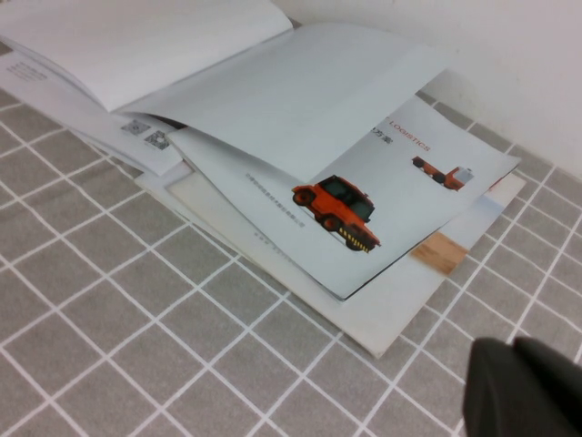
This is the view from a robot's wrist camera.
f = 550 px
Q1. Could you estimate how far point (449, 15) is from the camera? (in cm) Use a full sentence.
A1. The z-distance from the camera to point (449, 15) is 58.4 cm.

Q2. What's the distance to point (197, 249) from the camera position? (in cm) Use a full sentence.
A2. From the viewpoint of this photo, point (197, 249) is 41.2 cm away.

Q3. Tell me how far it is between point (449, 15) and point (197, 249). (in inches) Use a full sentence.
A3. distance from point (449, 15) to point (197, 249) is roughly 14.9 in

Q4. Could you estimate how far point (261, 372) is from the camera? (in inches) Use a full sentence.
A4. In this image, the depth of point (261, 372) is roughly 14.0 in.

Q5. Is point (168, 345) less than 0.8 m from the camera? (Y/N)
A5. Y

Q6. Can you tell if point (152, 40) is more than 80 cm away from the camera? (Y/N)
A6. N

